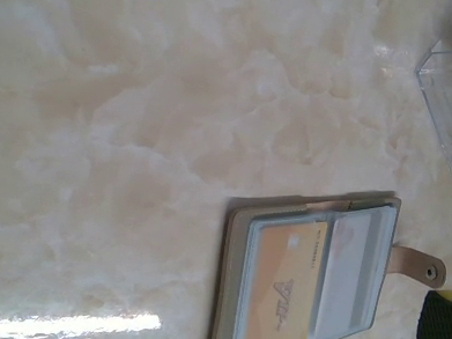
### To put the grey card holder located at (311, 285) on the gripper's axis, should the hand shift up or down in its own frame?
down

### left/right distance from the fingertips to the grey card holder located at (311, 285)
right 7.2 cm

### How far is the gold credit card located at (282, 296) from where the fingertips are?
about 19.3 cm

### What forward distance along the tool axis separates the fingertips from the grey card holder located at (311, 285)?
about 14.7 cm

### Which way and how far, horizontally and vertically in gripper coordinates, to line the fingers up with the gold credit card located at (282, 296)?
right 5.1 cm; down 12.9 cm

